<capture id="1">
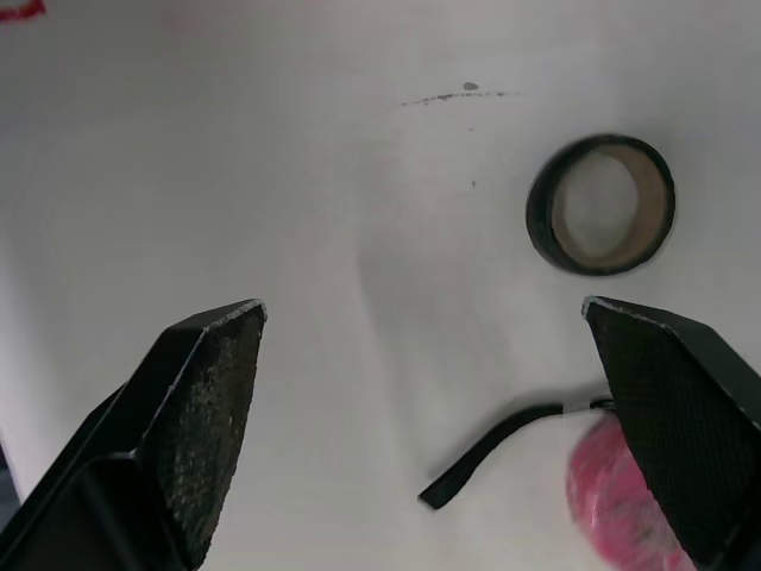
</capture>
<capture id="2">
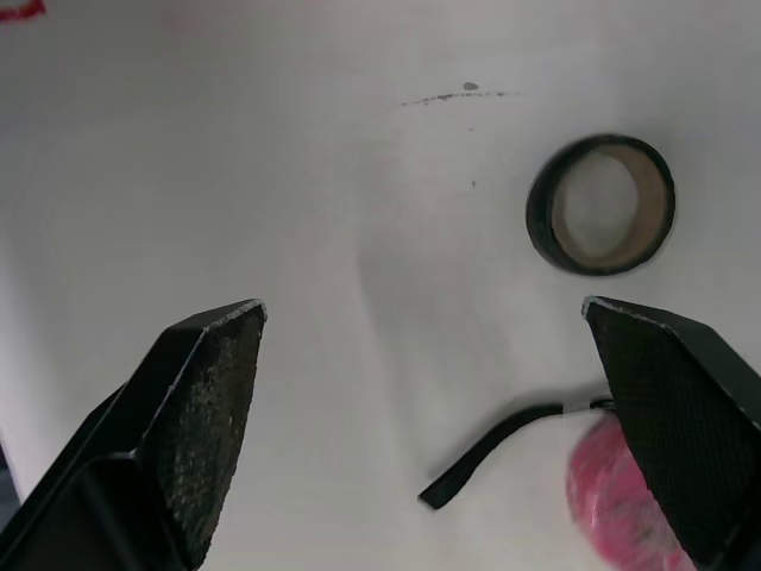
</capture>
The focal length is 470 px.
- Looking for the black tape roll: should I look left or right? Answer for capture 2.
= right
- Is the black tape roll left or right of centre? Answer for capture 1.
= right
